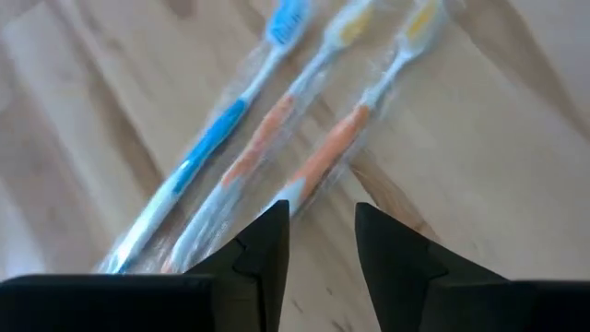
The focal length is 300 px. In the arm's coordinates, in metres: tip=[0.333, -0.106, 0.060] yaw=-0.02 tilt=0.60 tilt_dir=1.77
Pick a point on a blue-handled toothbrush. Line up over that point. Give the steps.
Blue-handled toothbrush: at (291, 17)
Where the gripper would land: (331, 226)
Gap right in the picture ≈ -0.018 m
Gap up in the picture ≈ 0.115 m
Picture right, in the arm's axes = (cos(yaw), sin(yaw)) = (cos(-0.02), sin(-0.02)) = (1.000, -0.020)
Picture up, in the arm's axes = (-sin(yaw), cos(yaw)) = (0.020, 1.000)
Move = gap right × picture right + gap up × picture up = -0.018 × (1.000, -0.020) + 0.115 × (0.020, 1.000) = (-0.016, 0.115) m
Goal = tip + move = (0.333, -0.106) + (-0.016, 0.115) = (0.317, 0.009) m
Distance to move = √((-0.016)² + 0.115²) = 0.116 m
Lined up already (within 0.02 m)? 0.116 ≥ 0.02, so no
